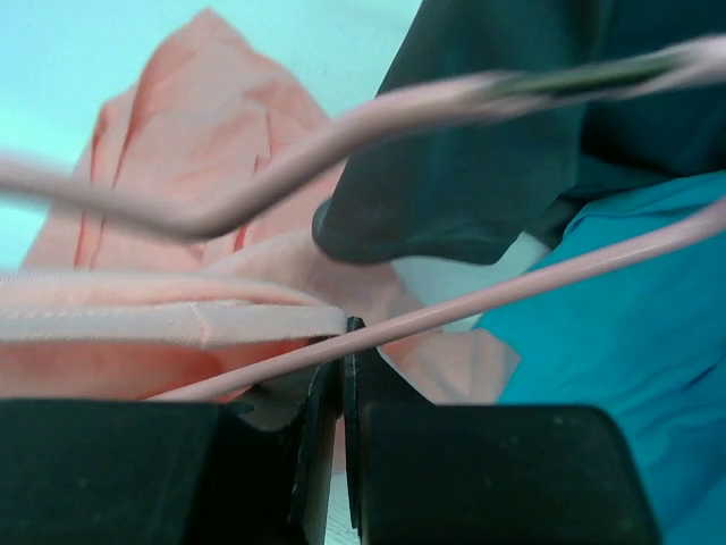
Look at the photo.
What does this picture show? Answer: A dark gripper is holding the edge of a piece of fabric above other crumpled cloths on a pale surface, with blurry pinkish rod-like shapes crossing in front.
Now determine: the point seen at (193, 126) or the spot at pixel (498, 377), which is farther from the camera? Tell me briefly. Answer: The point seen at (193, 126) sits farther back.
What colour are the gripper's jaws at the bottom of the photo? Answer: Black or very dark grey.
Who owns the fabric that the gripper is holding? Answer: The photo can't tell me that.
